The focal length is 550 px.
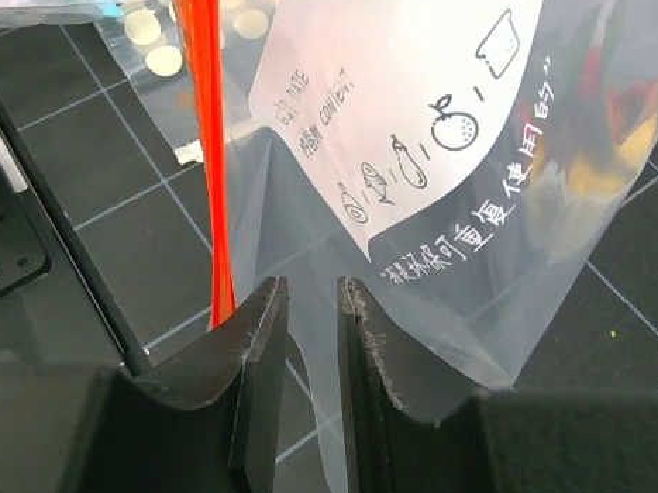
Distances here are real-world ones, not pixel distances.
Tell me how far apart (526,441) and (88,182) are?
416 millimetres

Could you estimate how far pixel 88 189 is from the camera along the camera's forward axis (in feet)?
1.302

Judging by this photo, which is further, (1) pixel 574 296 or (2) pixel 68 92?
(2) pixel 68 92

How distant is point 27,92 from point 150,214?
6.13 inches

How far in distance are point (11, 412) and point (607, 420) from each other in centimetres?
3.6

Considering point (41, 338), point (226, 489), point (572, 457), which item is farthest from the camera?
point (41, 338)

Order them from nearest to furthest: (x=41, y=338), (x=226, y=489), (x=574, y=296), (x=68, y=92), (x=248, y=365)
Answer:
(x=226, y=489) < (x=248, y=365) < (x=41, y=338) < (x=574, y=296) < (x=68, y=92)

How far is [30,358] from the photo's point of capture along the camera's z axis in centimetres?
34.2

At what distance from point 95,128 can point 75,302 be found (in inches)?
5.56

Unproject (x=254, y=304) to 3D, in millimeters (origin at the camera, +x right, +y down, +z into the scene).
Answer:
(-16, 13, 121)

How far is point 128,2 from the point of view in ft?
1.416

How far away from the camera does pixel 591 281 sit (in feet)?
1.273

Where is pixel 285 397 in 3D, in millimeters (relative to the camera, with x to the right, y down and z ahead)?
(-27, 94, 345)

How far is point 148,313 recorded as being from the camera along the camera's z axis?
0.362m

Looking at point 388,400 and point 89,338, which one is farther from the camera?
point 89,338

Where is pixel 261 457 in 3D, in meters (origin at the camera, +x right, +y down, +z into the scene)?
(-0.012, 0.037, 0.098)

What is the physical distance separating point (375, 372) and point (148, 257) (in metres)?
0.321

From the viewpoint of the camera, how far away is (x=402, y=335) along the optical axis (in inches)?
4.08

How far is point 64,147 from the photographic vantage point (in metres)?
0.410

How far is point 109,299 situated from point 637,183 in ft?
1.303

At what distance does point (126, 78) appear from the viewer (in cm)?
44.0

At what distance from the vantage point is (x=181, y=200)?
397 mm

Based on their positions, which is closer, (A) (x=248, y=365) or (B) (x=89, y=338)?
(A) (x=248, y=365)
